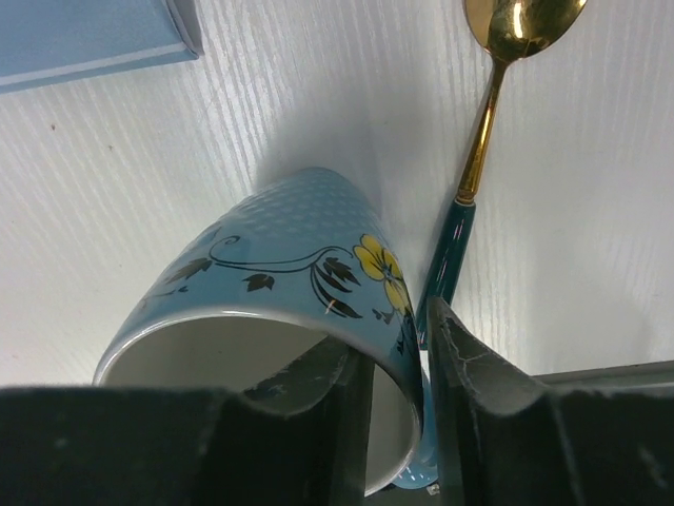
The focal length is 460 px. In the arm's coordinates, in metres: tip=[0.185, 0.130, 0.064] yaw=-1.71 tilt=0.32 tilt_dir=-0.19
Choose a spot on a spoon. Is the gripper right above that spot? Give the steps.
Spoon: at (517, 26)
Where the gripper would land: (399, 220)
Error right in the image ≈ 0.039 m
Error up in the image ≈ 0.077 m
Image right, in the arm's axes = (cos(yaw), sin(yaw)) = (cos(-1.71), sin(-1.71)) = (-0.139, -0.990)
Image up, in the arm's axes = (-sin(yaw), cos(yaw)) = (0.990, -0.139)
Move = error right × image right + error up × image up = 0.039 × (-0.139, -0.990) + 0.077 × (0.990, -0.139) = (0.071, -0.049) m
Target = tip + move = (0.185, 0.130) + (0.071, -0.049) = (0.256, 0.081) m
Distance to move = √(0.071² + (-0.049)²) = 0.086 m
Lined up (within 0.02 m)? 0.086 ≥ 0.02, so no
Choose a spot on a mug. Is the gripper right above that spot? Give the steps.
Mug: at (284, 278)
Where the gripper would land: (399, 220)
Error right in the image ≈ -0.028 m
Error up in the image ≈ 0.032 m (measured parallel to the ground, though from here the point appears below the landing spot)
Image right, in the arm's axes = (cos(yaw), sin(yaw)) = (cos(-1.71), sin(-1.71)) = (-0.139, -0.990)
Image up, in the arm's axes = (-sin(yaw), cos(yaw)) = (0.990, -0.139)
Move = error right × image right + error up × image up = -0.028 × (-0.139, -0.990) + 0.032 × (0.990, -0.139) = (0.036, 0.023) m
Target = tip + move = (0.185, 0.130) + (0.036, 0.023) = (0.221, 0.153) m
Distance to move = √(0.036² + 0.023²) = 0.043 m
Lined up (within 0.02 m)? 0.043 ≥ 0.02, so no
